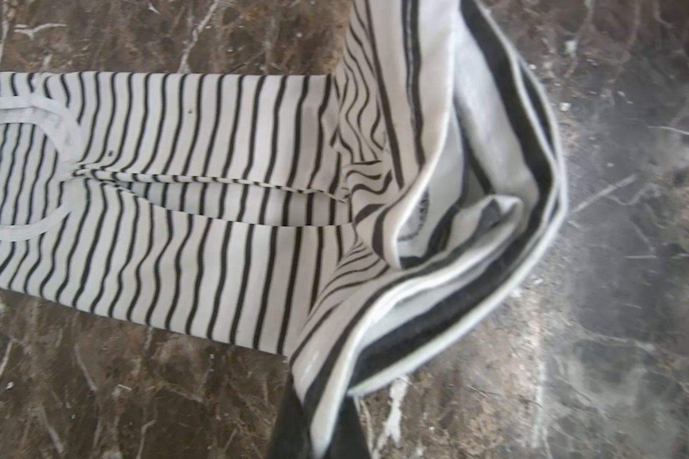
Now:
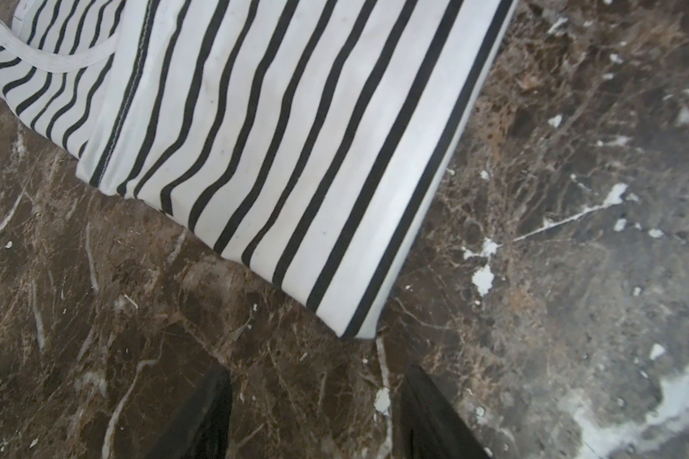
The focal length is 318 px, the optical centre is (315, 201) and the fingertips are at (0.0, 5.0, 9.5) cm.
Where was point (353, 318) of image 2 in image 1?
[278, 340]
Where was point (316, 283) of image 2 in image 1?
[255, 329]
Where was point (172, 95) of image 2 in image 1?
[120, 239]
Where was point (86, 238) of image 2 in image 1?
[77, 355]
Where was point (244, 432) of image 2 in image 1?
[226, 439]
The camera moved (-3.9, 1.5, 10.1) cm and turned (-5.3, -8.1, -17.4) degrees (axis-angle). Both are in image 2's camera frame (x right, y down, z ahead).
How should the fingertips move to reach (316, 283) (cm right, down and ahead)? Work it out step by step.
Match in image 1: (255, 329)
Lens distortion: small, but non-square pixels can throw off triangulation
Depth ≈ 14.3 cm
Right of the camera ≈ 0.1 cm
Down from the camera ≈ 3.4 cm
Offset = (right, down, depth) − fingertips = (0.1, 3.4, 14.3) − (0.0, 5.0, 9.5) = (0.1, -1.6, 4.8) cm
Between the fingers? no
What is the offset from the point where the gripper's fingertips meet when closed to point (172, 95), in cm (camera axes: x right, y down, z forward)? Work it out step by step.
Match in image 1: (120, 239)
Lens distortion: small, but non-square pixels can throw off triangulation
Depth ≈ 18.0 cm
Right of the camera ≈ -8.1 cm
Down from the camera ≈ -5.6 cm
Offset = (right, down, depth) − fingertips = (-8.1, -5.6, 18.0) − (0.0, 5.0, 9.5) = (-8.1, -10.6, 8.5) cm
Between the fingers? no
